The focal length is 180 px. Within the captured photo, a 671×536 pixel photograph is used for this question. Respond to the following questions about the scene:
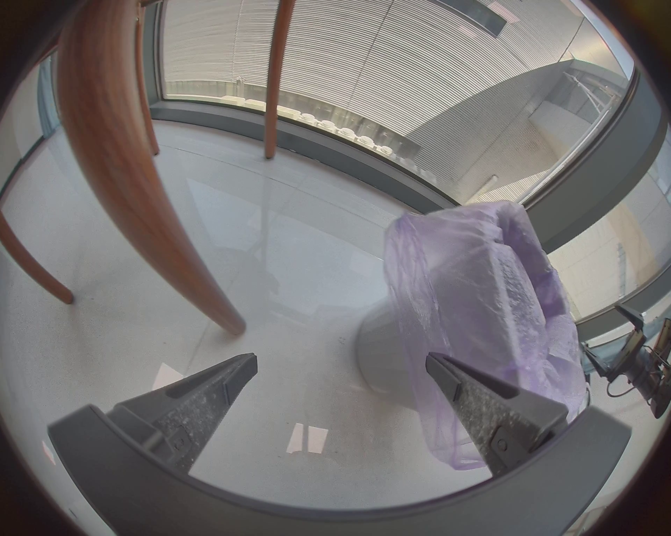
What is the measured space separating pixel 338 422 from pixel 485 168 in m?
0.69

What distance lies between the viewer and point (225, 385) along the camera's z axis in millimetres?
63

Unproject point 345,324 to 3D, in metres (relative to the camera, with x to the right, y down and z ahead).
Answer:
(0.016, 0.091, 0.286)

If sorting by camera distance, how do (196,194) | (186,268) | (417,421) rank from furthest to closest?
(196,194) > (417,421) > (186,268)

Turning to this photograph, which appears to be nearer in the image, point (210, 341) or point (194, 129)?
point (210, 341)

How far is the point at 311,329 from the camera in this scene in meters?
0.27

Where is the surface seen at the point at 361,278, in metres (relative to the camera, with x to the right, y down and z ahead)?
(0.049, 0.019, 0.335)

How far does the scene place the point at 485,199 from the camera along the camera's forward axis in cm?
45.4

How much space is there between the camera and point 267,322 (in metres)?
0.25

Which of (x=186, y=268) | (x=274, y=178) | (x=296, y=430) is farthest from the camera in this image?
(x=274, y=178)

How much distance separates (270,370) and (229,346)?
67 millimetres

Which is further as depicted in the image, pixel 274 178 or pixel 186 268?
pixel 274 178

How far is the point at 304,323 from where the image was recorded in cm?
26.8

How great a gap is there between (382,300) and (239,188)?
1.235ft

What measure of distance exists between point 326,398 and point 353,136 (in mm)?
615

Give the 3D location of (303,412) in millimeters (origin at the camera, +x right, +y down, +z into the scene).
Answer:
(-44, 196, 206)

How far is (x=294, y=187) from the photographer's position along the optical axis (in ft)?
1.28

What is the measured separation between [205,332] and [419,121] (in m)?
0.64

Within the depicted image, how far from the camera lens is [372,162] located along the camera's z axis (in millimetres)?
450

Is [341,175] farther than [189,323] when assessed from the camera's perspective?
Yes

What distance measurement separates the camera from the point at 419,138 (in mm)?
402

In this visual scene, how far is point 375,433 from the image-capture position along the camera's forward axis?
0.704 feet

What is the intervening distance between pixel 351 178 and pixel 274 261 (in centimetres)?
32.7
